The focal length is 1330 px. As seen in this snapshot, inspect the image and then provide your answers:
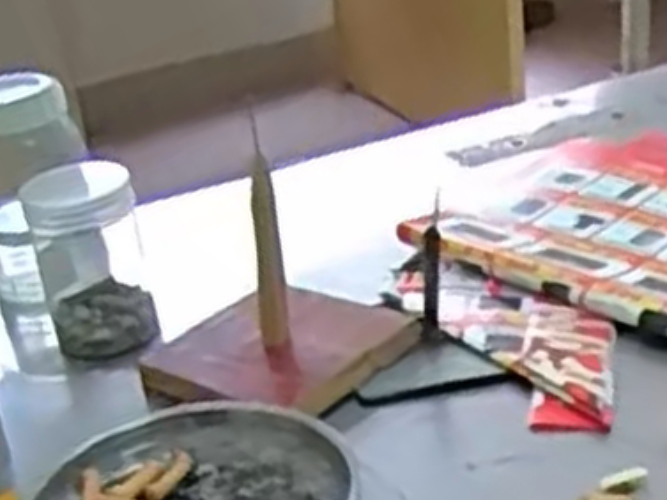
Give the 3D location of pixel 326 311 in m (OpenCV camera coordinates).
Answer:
(-0.004, 0.034, 0.724)

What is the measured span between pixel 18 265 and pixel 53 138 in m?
0.08

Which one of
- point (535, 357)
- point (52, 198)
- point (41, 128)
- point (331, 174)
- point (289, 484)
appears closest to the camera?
point (289, 484)

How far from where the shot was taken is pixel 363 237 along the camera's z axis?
3.272ft

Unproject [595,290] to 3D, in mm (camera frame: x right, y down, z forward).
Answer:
(138, 21, 704)

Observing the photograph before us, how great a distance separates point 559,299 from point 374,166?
283 millimetres

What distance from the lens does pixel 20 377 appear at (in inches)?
31.78

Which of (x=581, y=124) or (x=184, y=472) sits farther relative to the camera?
(x=581, y=124)

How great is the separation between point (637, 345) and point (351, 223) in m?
0.36

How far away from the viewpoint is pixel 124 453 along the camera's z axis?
62.4cm

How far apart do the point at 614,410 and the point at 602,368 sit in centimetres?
3.9

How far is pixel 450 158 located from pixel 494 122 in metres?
0.04

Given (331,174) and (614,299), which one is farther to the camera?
(331,174)

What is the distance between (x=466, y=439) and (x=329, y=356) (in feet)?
0.29

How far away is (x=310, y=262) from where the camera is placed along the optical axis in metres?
1.00

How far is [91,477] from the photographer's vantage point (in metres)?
0.59

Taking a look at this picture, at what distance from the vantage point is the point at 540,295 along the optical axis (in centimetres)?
71.3

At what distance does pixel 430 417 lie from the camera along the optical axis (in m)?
0.64

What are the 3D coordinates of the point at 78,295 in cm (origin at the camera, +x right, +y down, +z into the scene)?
(-14.6, 2.6, 76.3)

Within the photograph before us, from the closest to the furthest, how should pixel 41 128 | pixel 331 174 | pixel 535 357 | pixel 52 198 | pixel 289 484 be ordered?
pixel 289 484 → pixel 535 357 → pixel 52 198 → pixel 41 128 → pixel 331 174

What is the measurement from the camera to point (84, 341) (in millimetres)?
740

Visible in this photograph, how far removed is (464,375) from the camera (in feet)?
2.18

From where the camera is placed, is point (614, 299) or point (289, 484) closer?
point (289, 484)
